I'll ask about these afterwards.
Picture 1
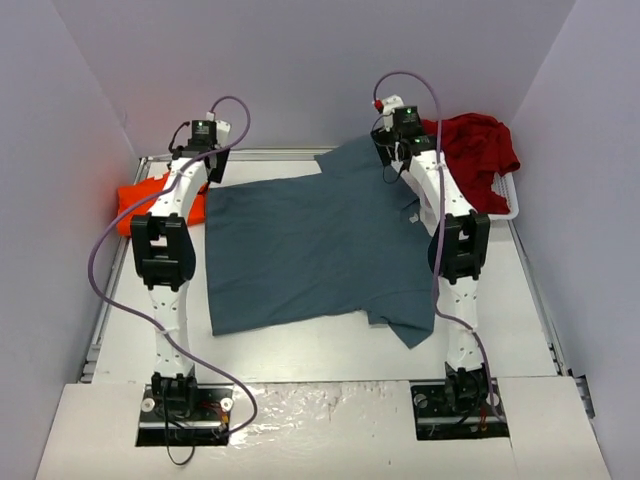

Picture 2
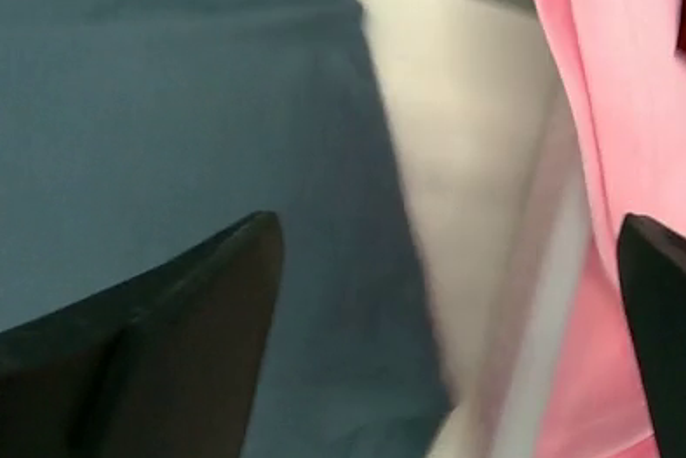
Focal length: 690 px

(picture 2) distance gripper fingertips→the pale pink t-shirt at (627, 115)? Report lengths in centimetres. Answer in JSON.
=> {"result_cm": 9.1}
